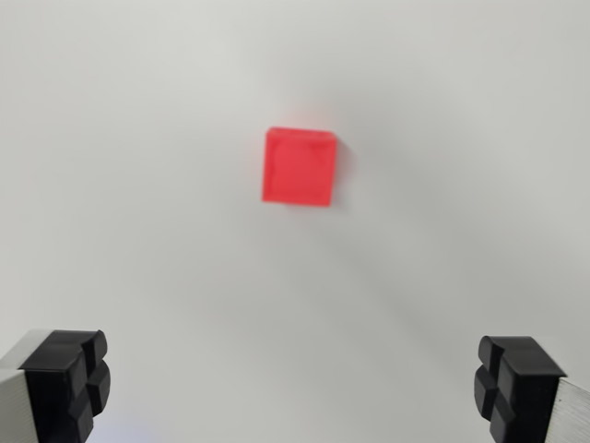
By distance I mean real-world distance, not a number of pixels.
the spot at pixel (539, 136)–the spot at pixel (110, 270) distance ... 16 inches
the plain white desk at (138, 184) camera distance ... 16 inches
